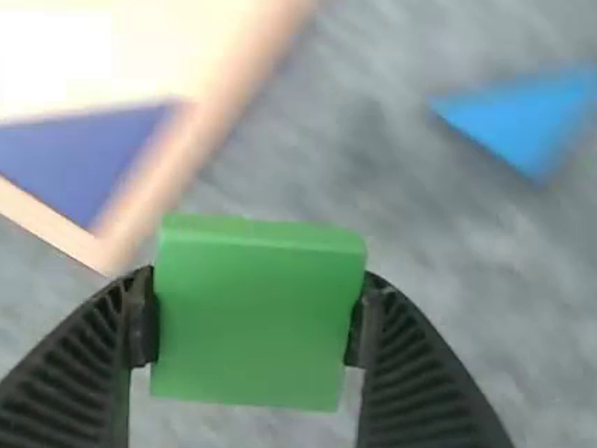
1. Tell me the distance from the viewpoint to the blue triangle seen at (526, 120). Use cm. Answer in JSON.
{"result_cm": 18.8}
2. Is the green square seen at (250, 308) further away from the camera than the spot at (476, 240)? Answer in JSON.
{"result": false}
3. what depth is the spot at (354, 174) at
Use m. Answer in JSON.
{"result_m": 0.197}
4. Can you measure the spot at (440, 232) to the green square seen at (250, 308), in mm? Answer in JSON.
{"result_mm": 101}
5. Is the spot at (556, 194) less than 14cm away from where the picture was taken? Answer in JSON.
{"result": false}
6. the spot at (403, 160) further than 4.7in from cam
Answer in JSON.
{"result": true}
